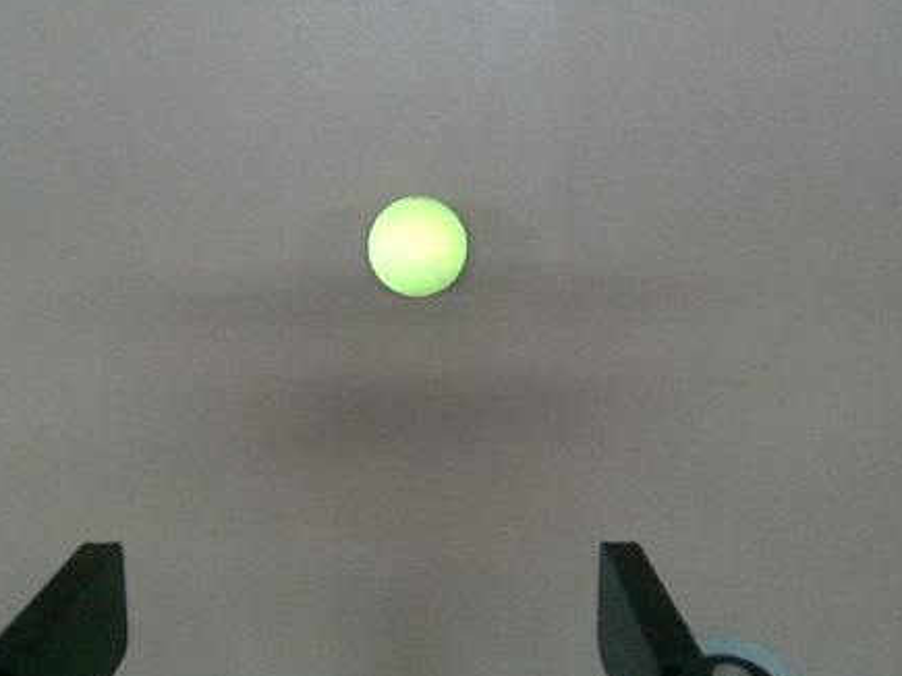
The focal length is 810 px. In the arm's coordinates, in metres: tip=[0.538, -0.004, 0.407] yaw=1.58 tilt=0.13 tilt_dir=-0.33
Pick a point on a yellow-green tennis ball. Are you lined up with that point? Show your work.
Yellow-green tennis ball: pixel (415, 241)
Spot straight below the gripper: (422, 233)
Gap right in the image ≈ -0.005 m
Gap up in the image ≈ -0.005 m
Image right, in the arm's axes = (cos(yaw), sin(yaw)) = (cos(1.58), sin(1.58)) = (-0.009, 1.000)
Image up, in the arm's axes = (-sin(yaw), cos(yaw)) = (-1.000, -0.009)
Move = gap right · image right + gap up · image up = -0.005 · (-0.009, 1.000) + (-0.005) · (-1.000, -0.009) = (0.005, -0.005) m
Goal = tip + move = (0.538, -0.004) + (0.005, -0.005) = (0.543, -0.009) m
Length of the move = √(0.005² + (-0.005)²) = 0.007 m
Lined up (within 0.02 m)? 0.007 < 0.02, so yes
